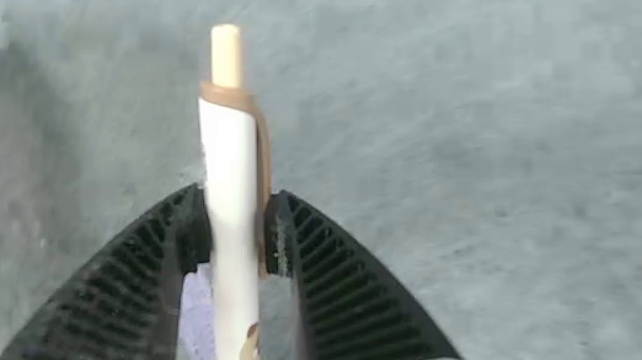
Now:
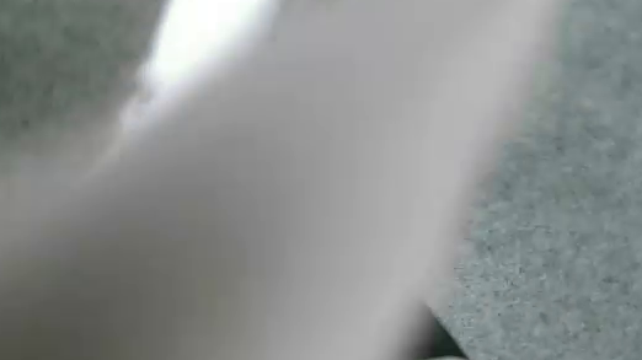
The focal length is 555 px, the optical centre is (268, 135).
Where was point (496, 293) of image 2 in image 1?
out of view
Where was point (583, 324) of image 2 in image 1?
out of view
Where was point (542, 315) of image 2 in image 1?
out of view
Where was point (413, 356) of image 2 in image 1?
on the gripper
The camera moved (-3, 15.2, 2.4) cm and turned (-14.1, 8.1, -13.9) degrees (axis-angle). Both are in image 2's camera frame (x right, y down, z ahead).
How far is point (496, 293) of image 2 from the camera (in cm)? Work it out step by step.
Same point in image 1: out of view, so can't triangulate
Estimated depth ≈ 24.9 cm
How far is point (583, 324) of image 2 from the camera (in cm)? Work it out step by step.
Same point in image 1: out of view, so can't triangulate
Estimated depth ≈ 25.6 cm
